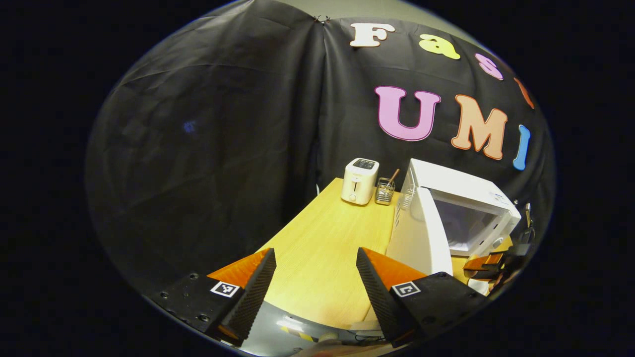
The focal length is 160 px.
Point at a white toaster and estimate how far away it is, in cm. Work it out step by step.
Location: (360, 180)
Edge pixels: (343, 178), (374, 184)
Size in pixels = sqrt((374 - 343)^2 + (184 - 178)^2) = 32 px
Physical size: about 12.3 cm
Depth = focal length * physical size / size in pixels = 160 * 12.3 / 32 = 61.5 cm
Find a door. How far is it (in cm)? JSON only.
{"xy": [419, 235], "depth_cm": 20.2}
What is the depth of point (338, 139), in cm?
81.8
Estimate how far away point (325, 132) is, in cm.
81.3
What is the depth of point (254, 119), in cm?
47.7
